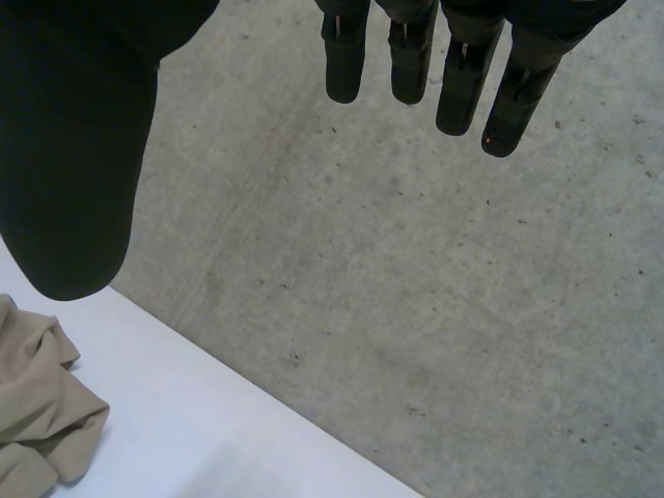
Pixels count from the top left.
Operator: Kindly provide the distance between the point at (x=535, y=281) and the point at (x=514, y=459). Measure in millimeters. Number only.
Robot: 273
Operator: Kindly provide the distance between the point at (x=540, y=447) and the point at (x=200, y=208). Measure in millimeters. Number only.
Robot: 655
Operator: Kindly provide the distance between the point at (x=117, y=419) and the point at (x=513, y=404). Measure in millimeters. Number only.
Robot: 544
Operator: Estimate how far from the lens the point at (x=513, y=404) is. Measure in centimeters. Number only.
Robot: 61.6
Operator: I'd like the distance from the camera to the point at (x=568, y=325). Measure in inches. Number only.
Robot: 23.6
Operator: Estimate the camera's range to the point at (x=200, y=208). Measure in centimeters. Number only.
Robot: 69.3
